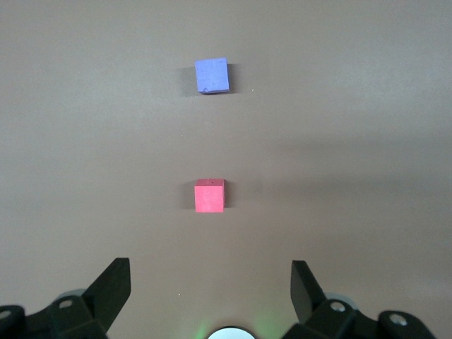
width (the red-pink block near (209, 190)): 2.4 in.
lens-to-red-pink block near (209, 190) distance: 22.5 in.
